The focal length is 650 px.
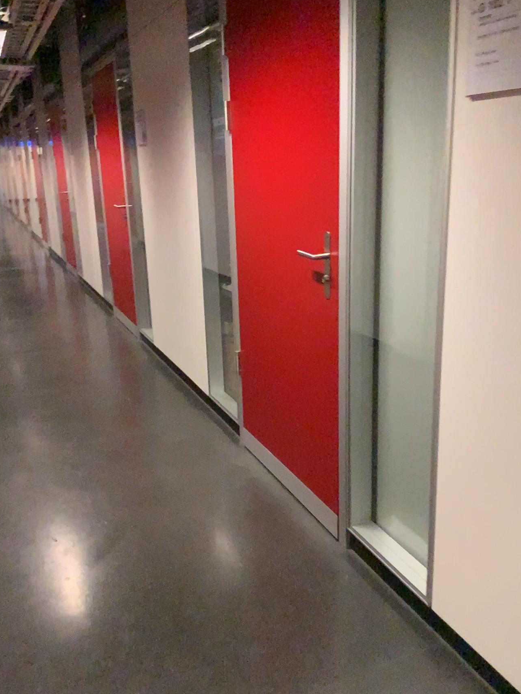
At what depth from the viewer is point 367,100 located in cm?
195

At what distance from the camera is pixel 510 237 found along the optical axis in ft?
4.65

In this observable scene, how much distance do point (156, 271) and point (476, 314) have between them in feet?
10.2

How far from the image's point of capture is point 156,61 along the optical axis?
3.82 m

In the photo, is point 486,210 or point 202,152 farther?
point 202,152

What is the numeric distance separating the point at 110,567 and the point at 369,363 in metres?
1.15

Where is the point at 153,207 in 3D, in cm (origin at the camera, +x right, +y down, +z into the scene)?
(-70, -92, 424)

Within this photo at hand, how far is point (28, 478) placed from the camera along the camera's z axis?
2949 millimetres

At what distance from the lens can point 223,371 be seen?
141 inches

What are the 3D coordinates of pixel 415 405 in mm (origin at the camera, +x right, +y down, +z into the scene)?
(484, 183, 2022)

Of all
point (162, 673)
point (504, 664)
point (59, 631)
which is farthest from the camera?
point (59, 631)

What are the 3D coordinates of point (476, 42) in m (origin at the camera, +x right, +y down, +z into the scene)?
(0.48, -0.67, 1.42)

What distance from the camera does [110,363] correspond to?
4585mm

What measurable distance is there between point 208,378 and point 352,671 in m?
2.15

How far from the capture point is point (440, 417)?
1720 millimetres

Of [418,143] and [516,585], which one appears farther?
[418,143]

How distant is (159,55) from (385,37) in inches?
88.4

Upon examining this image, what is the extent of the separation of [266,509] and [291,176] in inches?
52.2

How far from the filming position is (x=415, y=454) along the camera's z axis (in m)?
2.06

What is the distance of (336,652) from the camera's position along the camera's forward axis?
1.88 metres

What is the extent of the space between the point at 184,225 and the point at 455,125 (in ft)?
7.66

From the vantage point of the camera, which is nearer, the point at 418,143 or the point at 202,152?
the point at 418,143

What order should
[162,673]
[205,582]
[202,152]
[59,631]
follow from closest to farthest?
[162,673] → [59,631] → [205,582] → [202,152]
